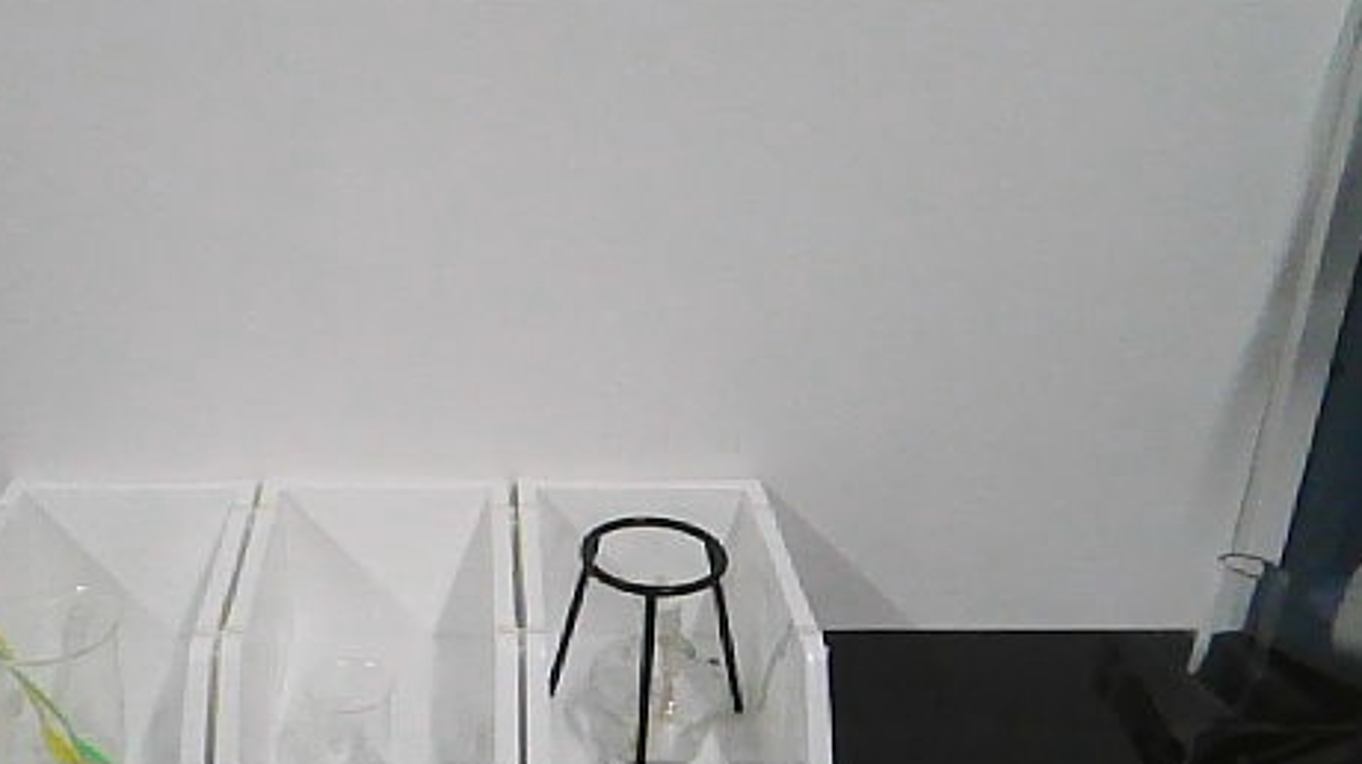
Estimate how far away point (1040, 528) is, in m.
0.942
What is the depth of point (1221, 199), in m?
0.852
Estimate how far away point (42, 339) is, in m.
0.872
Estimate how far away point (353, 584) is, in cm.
93.6
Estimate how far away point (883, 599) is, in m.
0.950
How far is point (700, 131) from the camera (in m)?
0.828
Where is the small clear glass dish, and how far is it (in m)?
(347, 700), 0.879 m
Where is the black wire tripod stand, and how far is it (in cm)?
(590, 575), 91.9 cm
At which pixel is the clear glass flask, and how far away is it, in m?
(655, 694), 0.841 m
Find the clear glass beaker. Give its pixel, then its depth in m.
(66, 629), 0.922 m
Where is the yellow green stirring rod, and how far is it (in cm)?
(60, 735), 82.9 cm
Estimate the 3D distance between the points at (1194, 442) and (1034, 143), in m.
0.227
